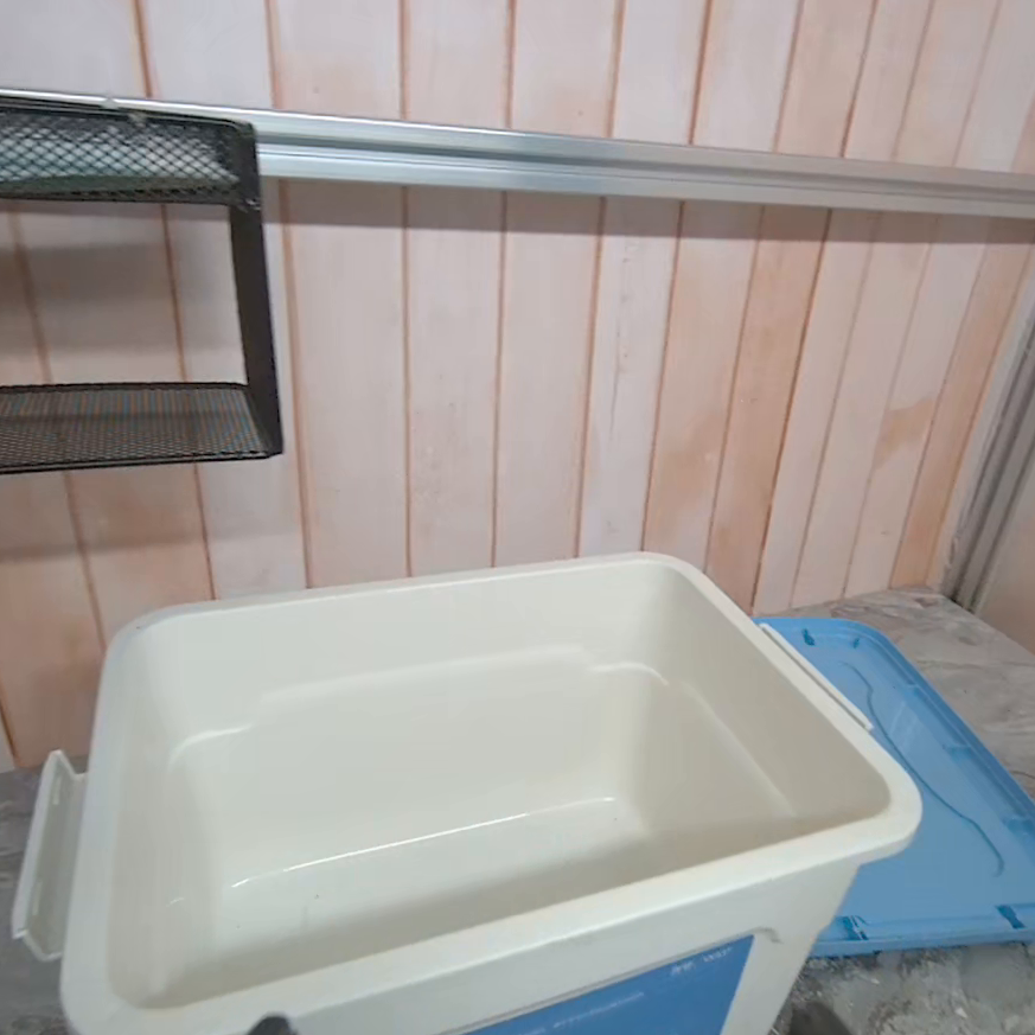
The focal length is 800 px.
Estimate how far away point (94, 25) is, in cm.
40.6
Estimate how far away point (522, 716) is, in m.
0.506
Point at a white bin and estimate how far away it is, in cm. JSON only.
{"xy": [487, 818], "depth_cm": 52.9}
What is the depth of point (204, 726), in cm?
43.1
